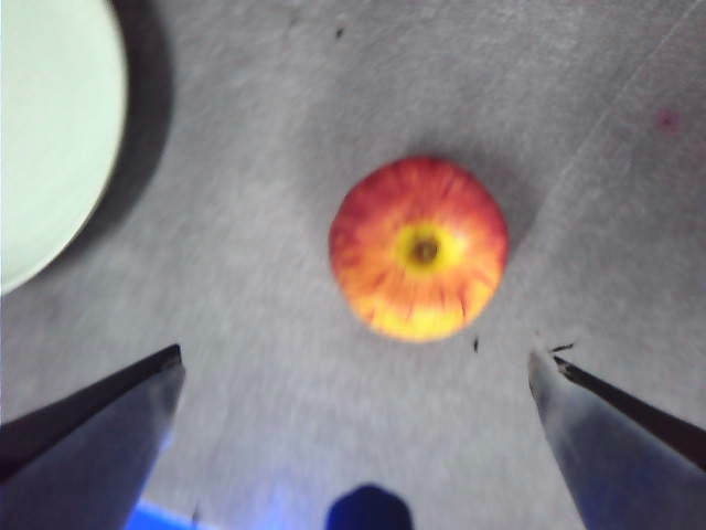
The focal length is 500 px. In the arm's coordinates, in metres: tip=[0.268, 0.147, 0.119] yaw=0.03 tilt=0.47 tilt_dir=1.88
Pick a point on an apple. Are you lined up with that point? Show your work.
Apple: at (417, 237)
Going straight down, the gripper lands at: (389, 334)
Gap right in the image: about 0.013 m
Gap up in the image: about 0.040 m
Image right, in the arm's axes = (cos(yaw), sin(yaw)) = (cos(0.03), sin(0.03)) = (1.000, 0.030)
Image up, in the arm's axes = (-sin(yaw), cos(yaw)) = (-0.030, 1.000)
Move = gap right * image right + gap up * image up = 0.013 * (1.000, 0.030) + 0.040 * (-0.030, 1.000) = (0.012, 0.040) m
Target = tip + move = (0.268, 0.147) + (0.012, 0.040) = (0.280, 0.187) m
Distance to move = sqrt(0.012^2 + 0.040^2) = 0.042 m
Lined up (within 0.02 m)? 0.042 >= 0.02, so no
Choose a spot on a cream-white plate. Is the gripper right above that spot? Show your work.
Cream-white plate: at (64, 77)
Going straight down, the gripper lands at: (389, 334)
Gap right in the image: about -0.173 m
Gap up in the image: about 0.131 m
Image right, in the arm's axes = (cos(yaw), sin(yaw)) = (cos(0.03), sin(0.03)) = (1.000, 0.030)
Image up, in the arm's axes = (-sin(yaw), cos(yaw)) = (-0.030, 1.000)
Move = gap right * image right + gap up * image up = -0.173 * (1.000, 0.030) + 0.131 * (-0.030, 1.000) = (-0.177, 0.126) m
Target = tip + move = (0.268, 0.147) + (-0.177, 0.126) = (0.091, 0.273) m
Distance to move = sqrt((-0.177)^2 + 0.126^2) = 0.217 m
Lined up (within 0.02 m)? 0.217 >= 0.02, so no
